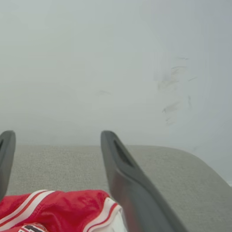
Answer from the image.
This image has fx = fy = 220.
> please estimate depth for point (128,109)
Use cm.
68.1 cm
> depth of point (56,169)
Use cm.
38.3 cm
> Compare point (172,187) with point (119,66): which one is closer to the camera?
point (172,187)
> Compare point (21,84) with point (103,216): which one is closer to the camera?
point (103,216)
